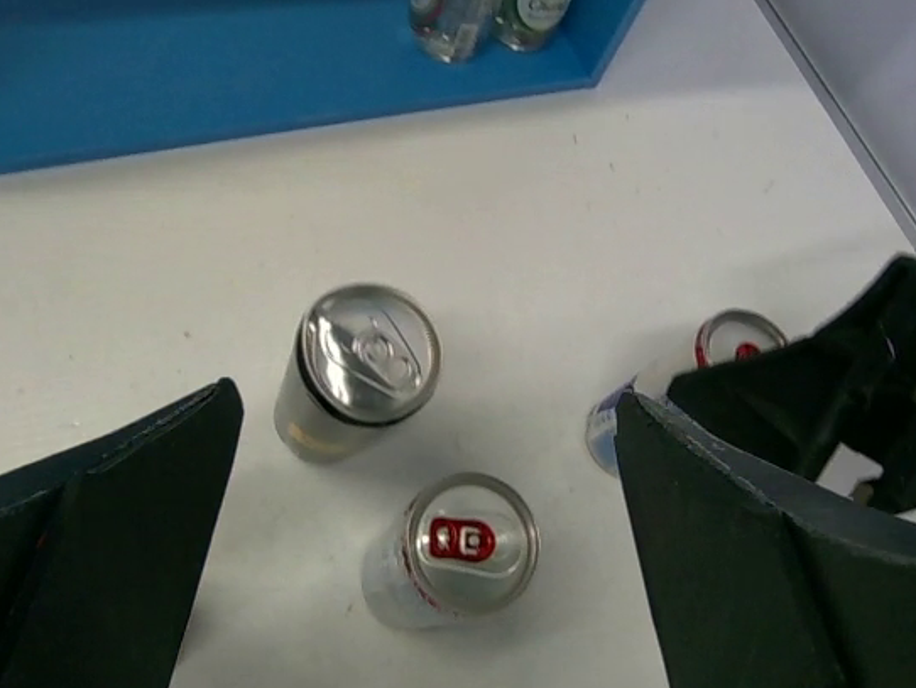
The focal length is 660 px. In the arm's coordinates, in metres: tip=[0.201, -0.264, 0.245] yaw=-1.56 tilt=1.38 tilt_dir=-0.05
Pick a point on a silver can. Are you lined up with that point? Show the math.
Silver can: at (362, 371)
Going straight down, the gripper lands at: (316, 559)
Gap right in the picture ≈ -0.004 m
Gap up in the picture ≈ 0.045 m
Picture right, in the arm's axes = (cos(yaw), sin(yaw)) = (cos(-1.56), sin(-1.56)) = (0.011, -1.000)
Picture up, in the arm's axes = (-sin(yaw), cos(yaw)) = (1.000, 0.011)
Move = gap right * picture right + gap up * picture up = -0.004 * (0.011, -1.000) + 0.045 * (1.000, 0.011) = (0.045, 0.004) m
Target = tip + move = (0.201, -0.264) + (0.045, 0.004) = (0.246, -0.260) m
Length of the move = sqrt(0.045^2 + 0.004^2) = 0.045 m
Lined up (within 0.02 m)? 0.045 >= 0.02, so no
